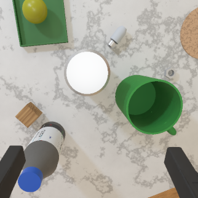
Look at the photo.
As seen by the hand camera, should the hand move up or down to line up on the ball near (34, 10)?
Up.

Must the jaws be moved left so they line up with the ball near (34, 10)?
Yes.

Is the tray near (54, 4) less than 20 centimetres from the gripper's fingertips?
No.

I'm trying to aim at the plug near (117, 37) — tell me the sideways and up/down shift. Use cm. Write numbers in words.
Right: four centimetres and up: three centimetres.

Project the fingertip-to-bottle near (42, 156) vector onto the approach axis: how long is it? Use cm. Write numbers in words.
Thirteen centimetres.

